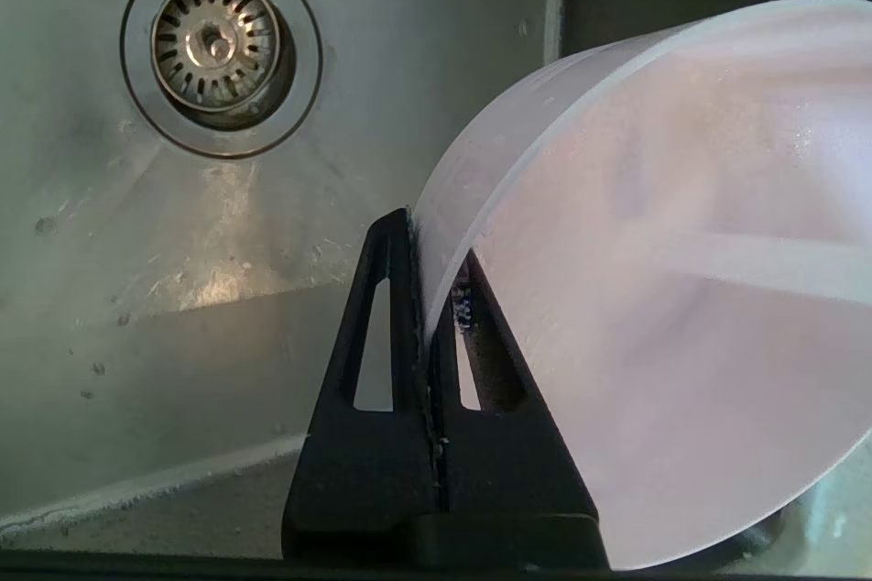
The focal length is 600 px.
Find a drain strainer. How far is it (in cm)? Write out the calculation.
Position in the image: (219, 38)
Edge pixels: (122, 53), (319, 53)
Apparent size = 319 - 122 = 197 px
Actual size: about 11.7 cm
Distance from the camera = focal length * actual size / apparent size = 600 * 11.7 / 197 = 35.6 cm
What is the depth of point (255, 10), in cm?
35.6
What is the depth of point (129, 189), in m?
0.35
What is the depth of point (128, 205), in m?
0.35
